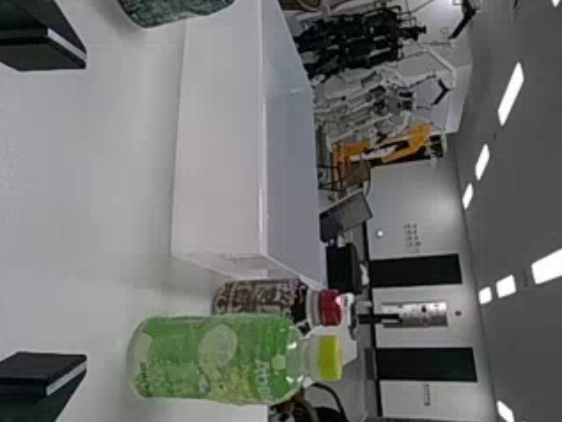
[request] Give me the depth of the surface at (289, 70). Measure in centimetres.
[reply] Approximately 60 centimeters
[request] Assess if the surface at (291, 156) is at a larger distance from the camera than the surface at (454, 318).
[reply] No
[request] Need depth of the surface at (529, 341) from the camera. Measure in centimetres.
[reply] Approximately 527 centimeters
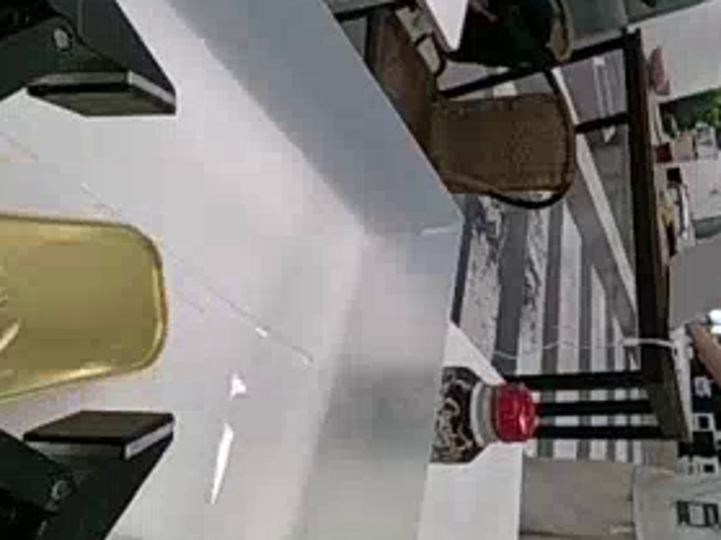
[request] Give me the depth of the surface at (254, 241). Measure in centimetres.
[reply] Approximately 36 centimeters
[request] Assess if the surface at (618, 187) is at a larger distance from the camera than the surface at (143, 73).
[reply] Yes
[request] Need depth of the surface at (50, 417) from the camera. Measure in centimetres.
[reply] Approximately 25 centimeters
